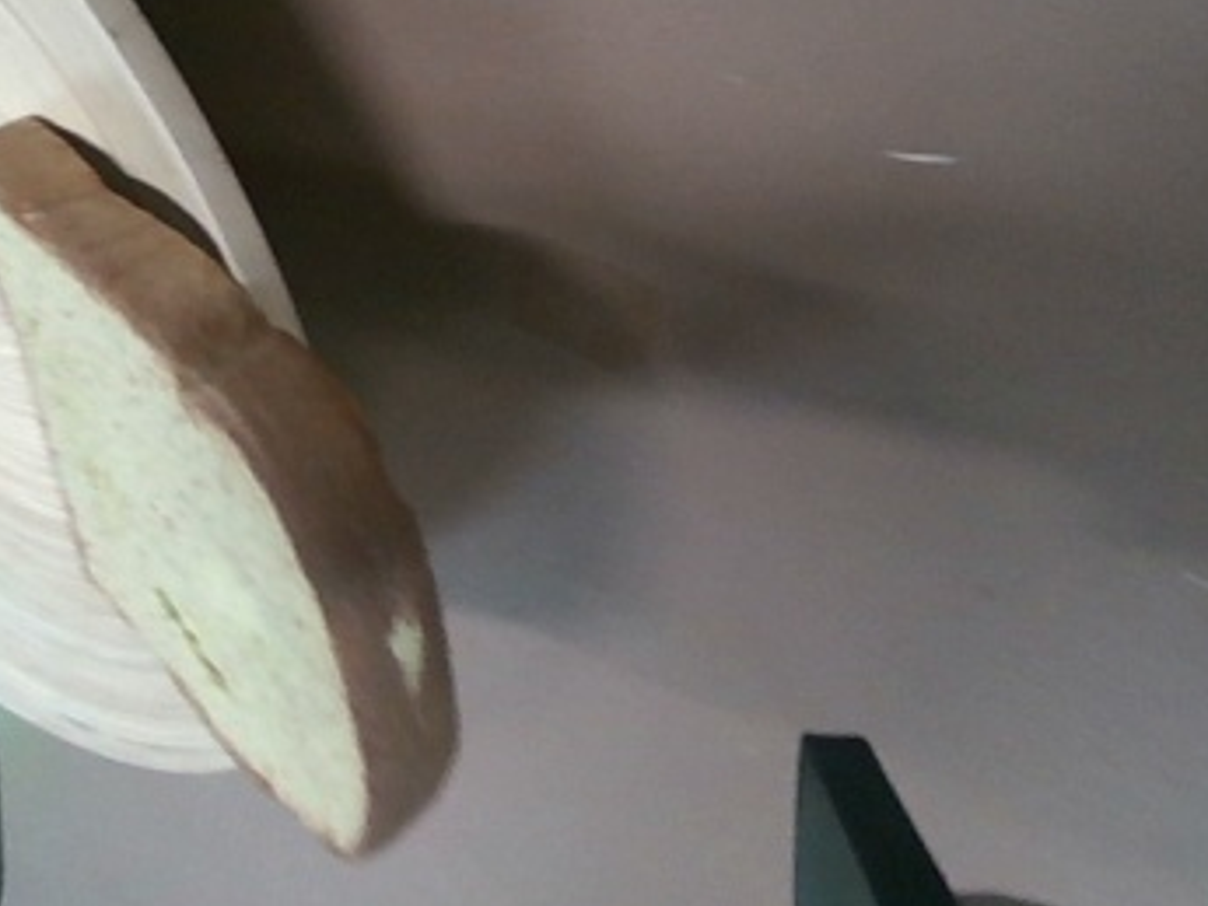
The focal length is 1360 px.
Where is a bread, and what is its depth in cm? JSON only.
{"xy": [246, 526], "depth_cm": 21.0}
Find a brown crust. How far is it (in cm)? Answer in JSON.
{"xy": [253, 379], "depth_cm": 20.4}
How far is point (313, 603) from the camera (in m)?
0.20
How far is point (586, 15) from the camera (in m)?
0.21
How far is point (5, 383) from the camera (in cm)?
37.1
